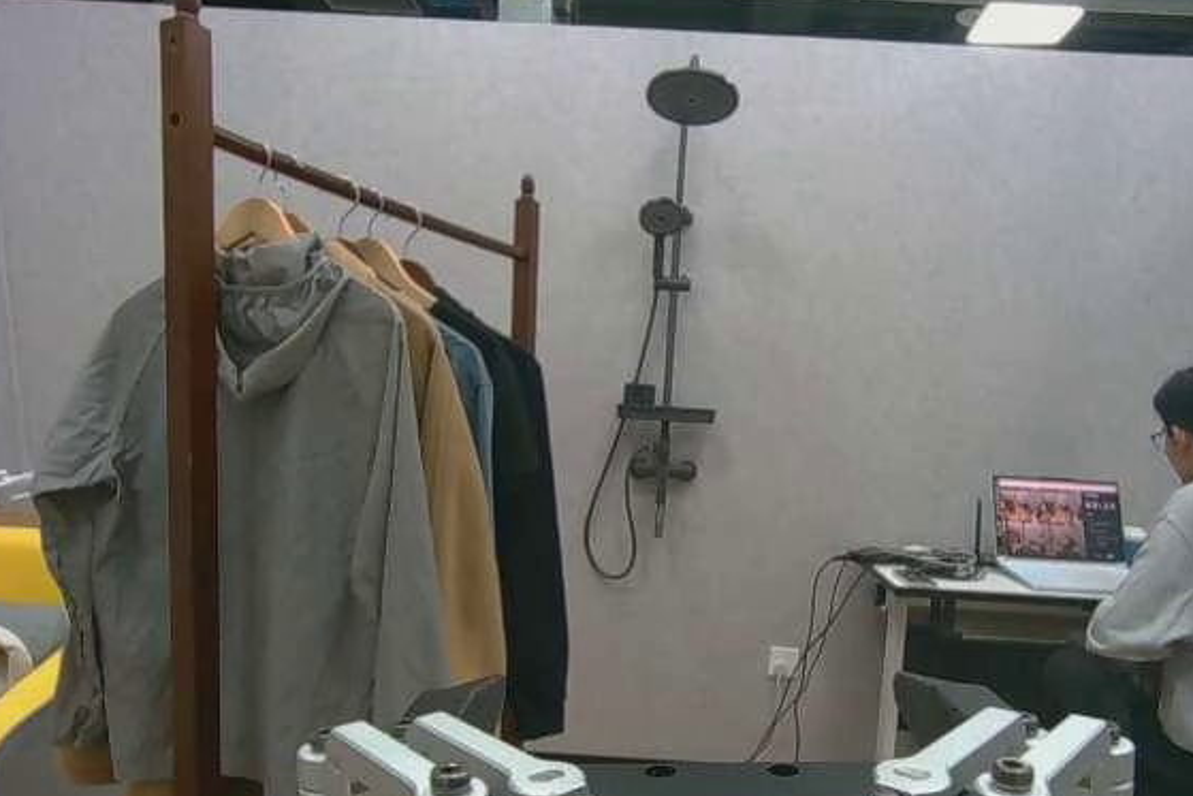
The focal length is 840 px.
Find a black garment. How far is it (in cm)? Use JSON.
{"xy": [523, 481], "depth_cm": 121.7}
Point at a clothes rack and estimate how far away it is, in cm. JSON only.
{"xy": [193, 135], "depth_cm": 90.8}
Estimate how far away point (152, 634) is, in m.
1.002
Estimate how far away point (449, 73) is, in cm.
236.6
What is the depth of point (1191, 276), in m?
2.365
